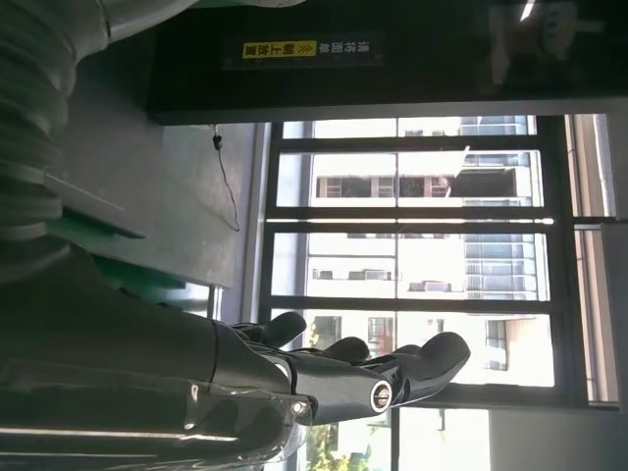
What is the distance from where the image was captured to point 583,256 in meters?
2.382

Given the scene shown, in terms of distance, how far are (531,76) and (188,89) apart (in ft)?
1.337

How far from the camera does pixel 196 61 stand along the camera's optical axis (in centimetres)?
54.4

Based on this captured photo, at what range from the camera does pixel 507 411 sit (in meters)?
2.286

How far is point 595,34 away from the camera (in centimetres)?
44.7

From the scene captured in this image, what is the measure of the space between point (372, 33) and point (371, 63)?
3.8cm

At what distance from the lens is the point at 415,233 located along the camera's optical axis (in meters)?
2.780

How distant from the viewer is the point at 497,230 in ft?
8.551

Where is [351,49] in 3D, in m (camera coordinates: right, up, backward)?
(0.046, 0.223, -0.506)

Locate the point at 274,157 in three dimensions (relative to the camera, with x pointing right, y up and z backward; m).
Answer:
(-0.282, 0.570, -3.142)

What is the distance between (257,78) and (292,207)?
255.1 centimetres

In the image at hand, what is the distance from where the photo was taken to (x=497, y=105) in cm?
47.3

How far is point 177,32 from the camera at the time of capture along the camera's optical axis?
0.557m

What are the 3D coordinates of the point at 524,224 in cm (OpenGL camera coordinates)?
(132.5, 7.1, -254.7)

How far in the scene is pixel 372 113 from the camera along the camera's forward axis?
19.75 inches

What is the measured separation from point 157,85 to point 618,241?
2.575 m
